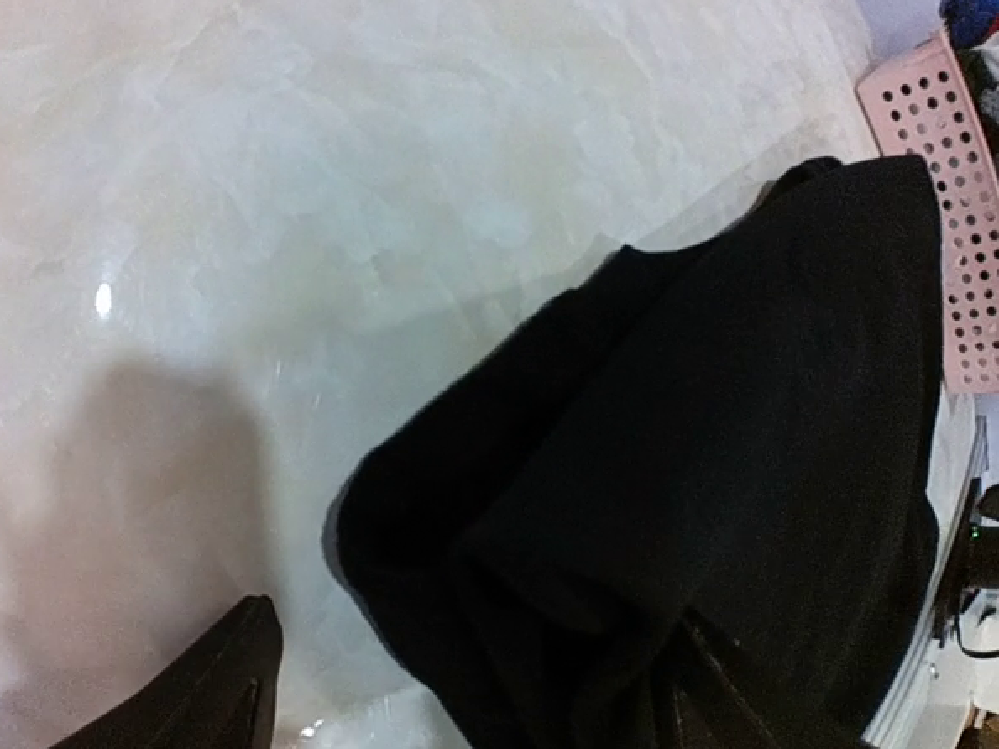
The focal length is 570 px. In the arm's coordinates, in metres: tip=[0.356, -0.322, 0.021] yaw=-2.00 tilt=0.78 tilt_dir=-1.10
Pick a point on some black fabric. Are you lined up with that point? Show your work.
Black fabric: at (529, 539)
Spot straight below the gripper: (448, 624)
Gap right in the image: about 0.011 m
Gap up in the image: about 0.017 m
Image right, in the arm's axes = (cos(yaw), sin(yaw)) = (cos(-2.00), sin(-2.00)) = (-0.416, -0.909)
Image up, in the arm's axes = (-sin(yaw), cos(yaw)) = (0.909, -0.416)
Move = gap right * image right + gap up * image up = 0.011 * (-0.416, -0.909) + 0.017 * (0.909, -0.416) = (0.011, -0.017) m
New position = tip + move = (0.356, -0.322) + (0.011, -0.017) = (0.367, -0.339) m
Distance to move = sqrt(0.011^2 + (-0.017)^2) = 0.02025 m
Lined up (within 0.02 m)? 0.02025 >= 0.02, so no
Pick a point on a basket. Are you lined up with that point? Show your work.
Basket: at (919, 106)
Spot straight below the gripper: (448, 624)
Gap right in the image: about 0.352 m
Gap up in the image: about 0.239 m
Image right, in the arm's axes = (cos(yaw), sin(yaw)) = (cos(-2.00), sin(-2.00)) = (-0.416, -0.909)
Image up, in the arm's axes = (-sin(yaw), cos(yaw)) = (0.909, -0.416)
Move = gap right * image right + gap up * image up = 0.352 * (-0.416, -0.909) + 0.239 * (0.909, -0.416) = (0.071, -0.419) m
New position = tip + move = (0.356, -0.322) + (0.071, -0.419) = (0.427, -0.741) m
Distance to move = sqrt(0.071^2 + (-0.419)^2) = 0.425 m
Lined up (within 0.02 m)? 0.425 >= 0.02, so no
